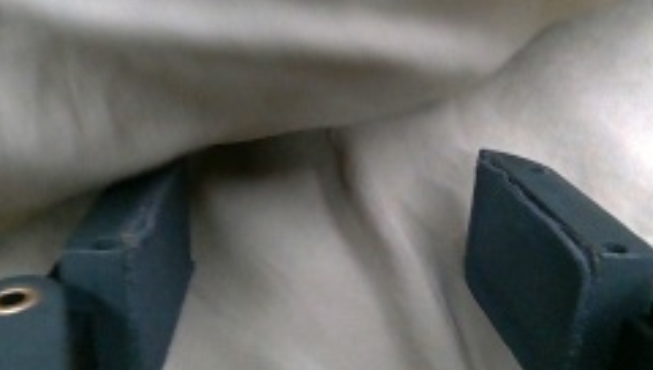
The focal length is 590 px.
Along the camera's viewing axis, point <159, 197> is 8 centimeters out.
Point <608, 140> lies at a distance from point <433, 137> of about 4 centimeters.
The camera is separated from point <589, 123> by 13 centimeters.
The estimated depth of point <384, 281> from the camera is 10 centimeters.
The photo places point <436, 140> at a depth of 11 centimeters.
